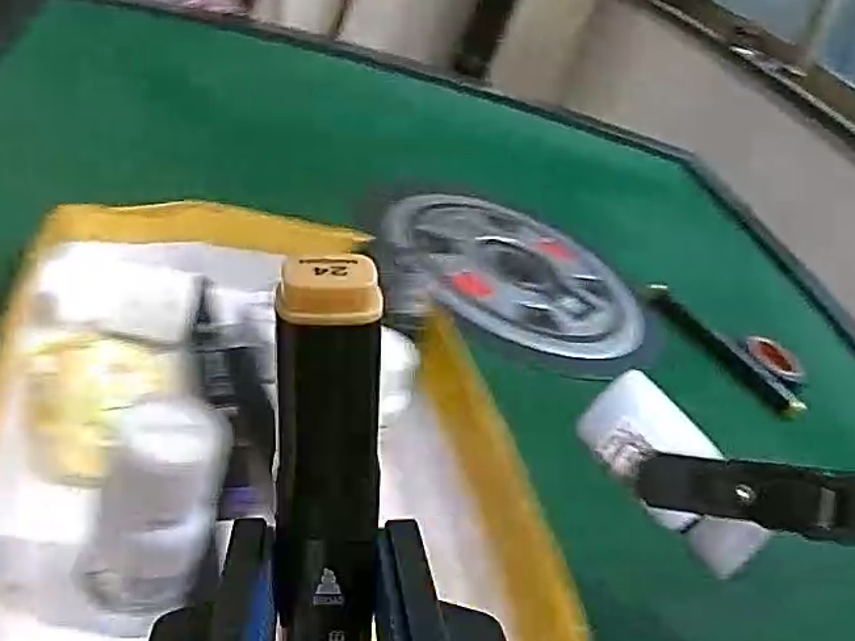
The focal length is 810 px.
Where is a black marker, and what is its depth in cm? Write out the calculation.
Position in the image: (327, 482)
Opposite edges: (273, 569), (374, 570)
Size in the image = √((374 − 273)² + (570 − 569)²) = 101 px
Actual size ≈ 1.3 cm
Distance = focal length × actual size / size in the image = 810 × 1.3 / 101 = 10.4 cm
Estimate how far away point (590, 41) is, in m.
2.305
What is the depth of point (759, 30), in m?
1.743
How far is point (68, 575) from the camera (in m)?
0.253
